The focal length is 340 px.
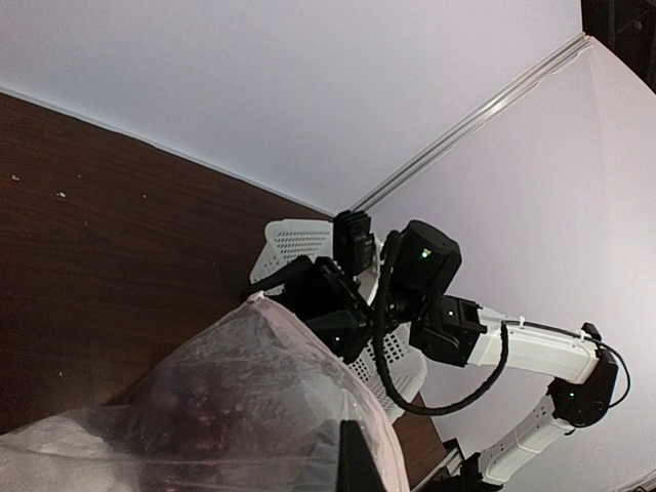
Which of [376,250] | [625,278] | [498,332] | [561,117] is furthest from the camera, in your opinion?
[561,117]

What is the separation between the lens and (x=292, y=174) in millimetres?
810

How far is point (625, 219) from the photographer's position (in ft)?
2.009

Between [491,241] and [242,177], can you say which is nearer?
[242,177]

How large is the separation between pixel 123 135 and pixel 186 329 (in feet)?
1.202

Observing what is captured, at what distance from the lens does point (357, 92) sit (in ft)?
2.217

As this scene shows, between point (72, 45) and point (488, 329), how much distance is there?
0.703m

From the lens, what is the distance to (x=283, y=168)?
0.784 m

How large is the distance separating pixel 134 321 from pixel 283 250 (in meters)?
0.291

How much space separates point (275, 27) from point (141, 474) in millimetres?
631

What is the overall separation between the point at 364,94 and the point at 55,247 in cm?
63.7

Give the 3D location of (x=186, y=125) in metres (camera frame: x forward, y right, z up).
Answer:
(0.576, -0.285, 0.247)

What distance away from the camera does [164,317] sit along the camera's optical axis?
15.58 inches

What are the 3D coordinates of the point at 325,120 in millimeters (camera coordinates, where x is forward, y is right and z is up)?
(710, -25, 296)

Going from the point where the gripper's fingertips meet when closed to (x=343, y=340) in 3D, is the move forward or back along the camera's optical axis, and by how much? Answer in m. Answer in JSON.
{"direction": "forward", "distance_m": 0.206}

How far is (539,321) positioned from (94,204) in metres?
0.898

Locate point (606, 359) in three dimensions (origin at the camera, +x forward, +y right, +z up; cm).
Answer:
(32.7, 33.6, -12.8)

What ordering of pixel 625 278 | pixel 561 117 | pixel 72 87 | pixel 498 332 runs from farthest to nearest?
pixel 561 117, pixel 625 278, pixel 72 87, pixel 498 332

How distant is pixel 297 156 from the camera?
0.769 metres

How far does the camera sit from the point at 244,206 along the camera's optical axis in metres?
0.673

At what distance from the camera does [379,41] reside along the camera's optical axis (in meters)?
0.582

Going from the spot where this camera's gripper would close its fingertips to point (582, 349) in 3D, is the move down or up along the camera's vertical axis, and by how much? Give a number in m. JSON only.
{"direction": "down", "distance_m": 0.062}

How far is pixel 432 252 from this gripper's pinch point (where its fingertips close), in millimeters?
273

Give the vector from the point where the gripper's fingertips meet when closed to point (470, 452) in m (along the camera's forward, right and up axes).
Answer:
(0.637, 0.337, -0.442)

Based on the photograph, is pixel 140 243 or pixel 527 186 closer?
pixel 140 243

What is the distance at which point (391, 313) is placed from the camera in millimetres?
364

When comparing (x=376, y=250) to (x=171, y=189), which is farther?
(x=171, y=189)
